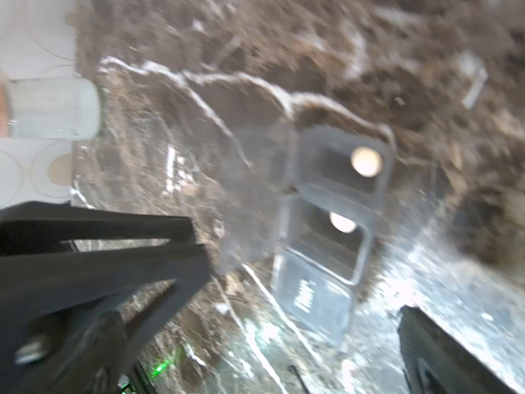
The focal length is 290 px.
The sideways correction needed to align the end effector with the cork-stoppered jar is 21.4 centimetres left.
In this image, the pillbox sits on the gripper's right.
Projected onto the approach axis, the distance from the fingertips to the cork-stoppered jar comes to 21.0 centimetres.
